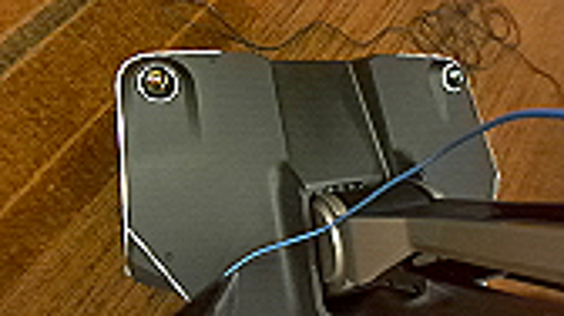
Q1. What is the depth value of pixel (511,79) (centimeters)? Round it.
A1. Approximately 115 cm

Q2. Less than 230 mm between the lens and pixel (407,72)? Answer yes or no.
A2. No

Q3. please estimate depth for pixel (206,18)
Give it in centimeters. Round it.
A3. Approximately 75 cm

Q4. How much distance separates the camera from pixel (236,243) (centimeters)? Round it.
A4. Approximately 39 cm

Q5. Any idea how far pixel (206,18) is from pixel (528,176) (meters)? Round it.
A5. Approximately 1.21 m

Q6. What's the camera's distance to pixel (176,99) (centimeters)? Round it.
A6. Approximately 42 cm

